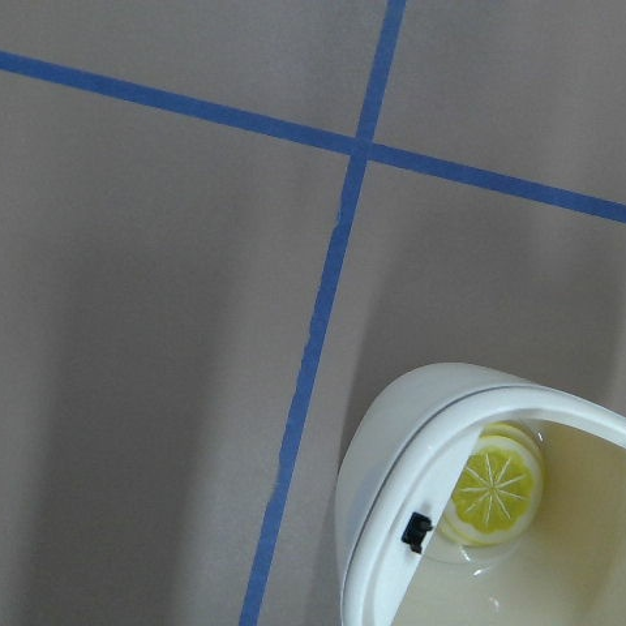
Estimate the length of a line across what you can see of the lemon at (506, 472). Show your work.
Actual span: about 7.2 cm
Opposite edges: (475, 547), (523, 433)
Apparent span = sqrt((523 - 475)^2 + (547 - 433)^2) = 124 px
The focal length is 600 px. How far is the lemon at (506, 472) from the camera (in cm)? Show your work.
Distance from the camera = focal length * actual span / apparent span = 600 * 7.2 / 124 = 34.8 cm
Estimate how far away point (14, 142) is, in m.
0.333
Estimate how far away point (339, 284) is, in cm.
34.6
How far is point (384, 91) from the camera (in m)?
0.342
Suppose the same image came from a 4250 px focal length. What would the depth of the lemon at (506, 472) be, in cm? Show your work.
Distance from the camera = focal length * actual span / apparent span = 4250 * 7.2 / 124 = 246.8 cm
